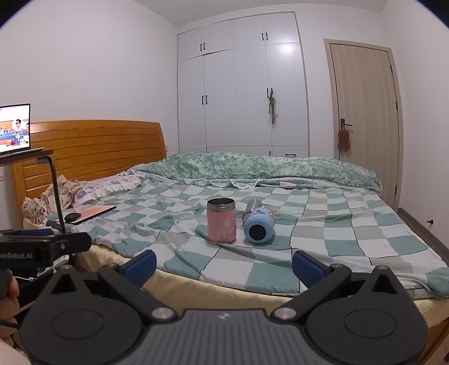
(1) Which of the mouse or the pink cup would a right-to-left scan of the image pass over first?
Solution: the pink cup
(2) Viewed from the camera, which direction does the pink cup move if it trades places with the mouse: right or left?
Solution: left
